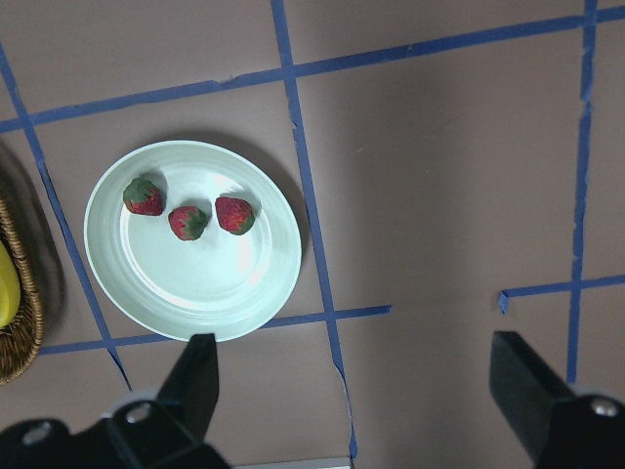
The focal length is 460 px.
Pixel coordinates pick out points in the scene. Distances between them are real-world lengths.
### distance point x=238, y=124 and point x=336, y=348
approximately 9.6 inches

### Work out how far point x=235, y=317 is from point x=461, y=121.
approximately 10.8 inches

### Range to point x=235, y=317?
approximately 17.5 inches

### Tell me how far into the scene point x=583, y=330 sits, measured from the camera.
approximately 17.8 inches

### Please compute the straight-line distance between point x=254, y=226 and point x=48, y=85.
approximately 8.3 inches

